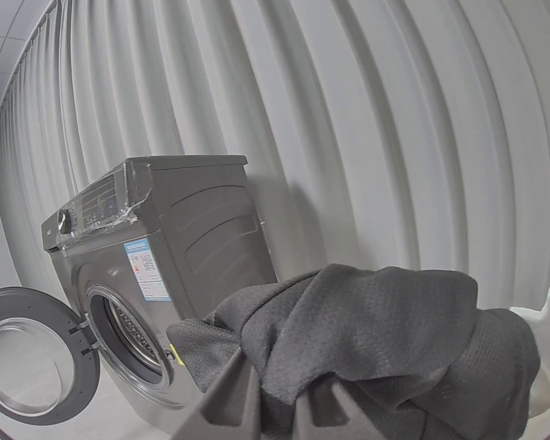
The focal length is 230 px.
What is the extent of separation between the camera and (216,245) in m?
0.48

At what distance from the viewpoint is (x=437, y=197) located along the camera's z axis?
65.0 centimetres

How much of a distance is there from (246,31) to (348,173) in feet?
2.22

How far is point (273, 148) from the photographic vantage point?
0.84 m

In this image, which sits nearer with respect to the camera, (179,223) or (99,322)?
(179,223)

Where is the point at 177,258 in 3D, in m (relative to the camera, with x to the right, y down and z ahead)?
(-0.166, 0.066, 0.376)

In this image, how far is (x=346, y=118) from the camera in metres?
0.71

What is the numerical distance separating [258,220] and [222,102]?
0.47 m

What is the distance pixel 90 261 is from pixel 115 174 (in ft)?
0.80

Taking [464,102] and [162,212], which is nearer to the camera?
[162,212]

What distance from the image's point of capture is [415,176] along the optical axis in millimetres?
692

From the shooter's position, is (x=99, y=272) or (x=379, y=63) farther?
(x=379, y=63)

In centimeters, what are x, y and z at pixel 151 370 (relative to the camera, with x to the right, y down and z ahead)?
(-37.1, 45.7, 57.6)

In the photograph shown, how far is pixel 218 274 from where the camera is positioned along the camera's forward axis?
46.9 cm

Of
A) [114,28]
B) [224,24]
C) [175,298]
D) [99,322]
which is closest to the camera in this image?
[175,298]

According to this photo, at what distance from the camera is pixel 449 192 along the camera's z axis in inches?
24.26

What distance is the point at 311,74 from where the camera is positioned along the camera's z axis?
0.73 metres

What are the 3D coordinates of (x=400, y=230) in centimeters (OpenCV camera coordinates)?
(40.9, 3.6, 70.2)

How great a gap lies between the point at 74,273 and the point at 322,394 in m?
0.72

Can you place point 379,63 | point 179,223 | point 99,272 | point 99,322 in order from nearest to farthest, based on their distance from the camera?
point 179,223 < point 99,272 < point 99,322 < point 379,63

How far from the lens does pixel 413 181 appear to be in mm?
701

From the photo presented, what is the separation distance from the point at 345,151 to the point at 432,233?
1.349 feet

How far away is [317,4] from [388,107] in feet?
1.43
